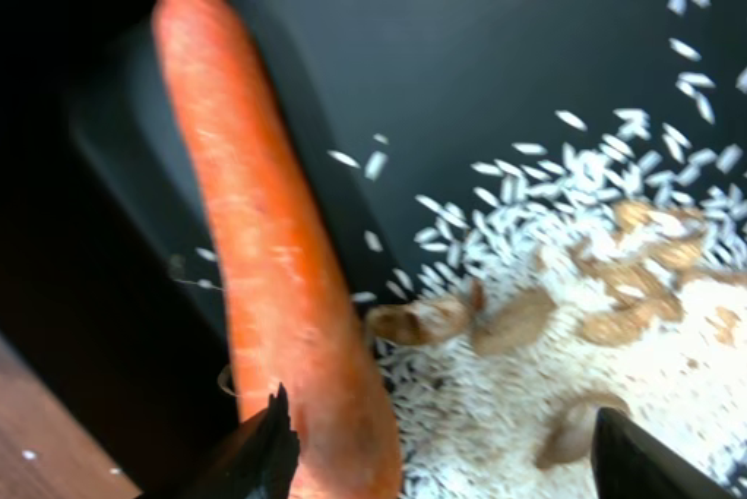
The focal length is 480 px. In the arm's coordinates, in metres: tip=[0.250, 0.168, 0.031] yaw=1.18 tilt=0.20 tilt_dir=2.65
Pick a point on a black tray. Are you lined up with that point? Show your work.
Black tray: at (448, 75)
Spot straight below the gripper: (438, 352)
Gap right in the image: about 0.002 m
Gap up in the image: about 0.072 m
Image right, in the arm's axes = (cos(yaw), sin(yaw)) = (cos(1.18), sin(1.18)) = (0.381, 0.925)
Image up, in the arm's axes = (-sin(yaw), cos(yaw)) = (-0.925, 0.381)
Move = gap right * image right + gap up * image up = 0.002 * (0.381, 0.925) + 0.072 * (-0.925, 0.381) = (-0.066, 0.029) m
Goal = tip + move = (0.250, 0.168) + (-0.066, 0.029) = (0.184, 0.197) m
Length of the move = sqrt((-0.066)^2 + 0.029^2) = 0.072 m
Lined up (within 0.02 m)? 0.072 >= 0.02, so no
